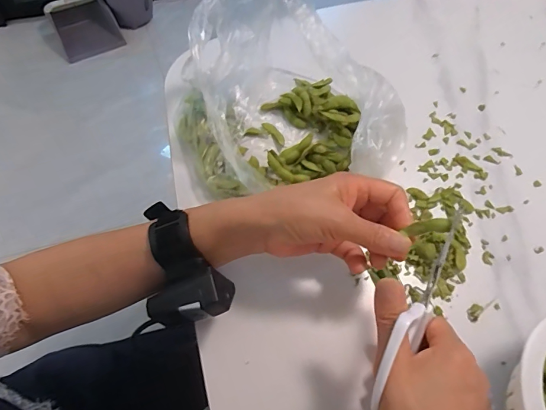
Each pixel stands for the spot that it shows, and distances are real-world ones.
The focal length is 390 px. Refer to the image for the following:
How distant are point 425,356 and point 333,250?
113mm

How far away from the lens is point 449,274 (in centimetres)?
38.4

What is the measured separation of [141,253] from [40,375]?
302mm

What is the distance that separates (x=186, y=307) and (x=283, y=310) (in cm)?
9.5

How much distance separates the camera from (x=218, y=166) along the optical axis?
0.396m

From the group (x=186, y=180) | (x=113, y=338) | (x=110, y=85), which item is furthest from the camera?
(x=110, y=85)

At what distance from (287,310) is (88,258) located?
178mm

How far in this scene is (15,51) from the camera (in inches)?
59.62

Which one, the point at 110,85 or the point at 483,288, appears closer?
the point at 483,288

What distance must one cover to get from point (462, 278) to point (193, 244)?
0.848 ft

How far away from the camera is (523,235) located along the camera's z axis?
0.419m

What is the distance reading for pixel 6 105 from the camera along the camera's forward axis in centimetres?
128.8

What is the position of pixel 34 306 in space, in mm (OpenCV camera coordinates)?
(-200, 85, 315)

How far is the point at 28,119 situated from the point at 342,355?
1332mm

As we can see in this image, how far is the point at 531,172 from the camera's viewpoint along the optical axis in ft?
1.516

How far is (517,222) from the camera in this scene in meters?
0.427

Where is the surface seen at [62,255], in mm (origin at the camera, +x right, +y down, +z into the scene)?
(-180, 43, 322)

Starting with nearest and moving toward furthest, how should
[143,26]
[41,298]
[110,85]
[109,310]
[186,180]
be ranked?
[41,298]
[109,310]
[186,180]
[110,85]
[143,26]

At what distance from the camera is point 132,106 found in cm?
137.7

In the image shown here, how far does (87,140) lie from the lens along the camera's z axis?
1.267 metres

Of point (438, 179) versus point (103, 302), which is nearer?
point (103, 302)

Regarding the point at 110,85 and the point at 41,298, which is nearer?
the point at 41,298

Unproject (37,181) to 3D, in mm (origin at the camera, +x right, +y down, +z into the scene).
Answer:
(-765, -78, 1222)
